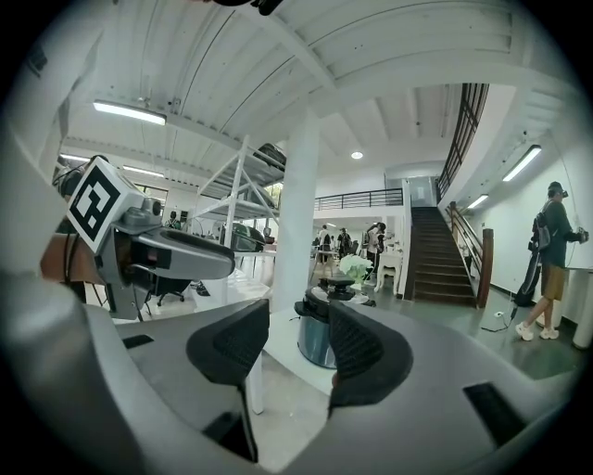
The spot at (196, 154) has a depth from the camera of 265cm.
As for the cooker at pixel (317, 337) and the spot at (397, 297), the farther away is the spot at (397, 297).
Measured from the camera, the spot at (261, 137) is 191cm away.
The depth of the spot at (428, 241) is 300cm.
Looking through the camera, the spot at (296, 225) is about 122cm away.
Relative to the camera, the spot at (381, 210) sits at a depth of 600cm.
Looking through the camera, the spot at (423, 237) is about 325cm away.
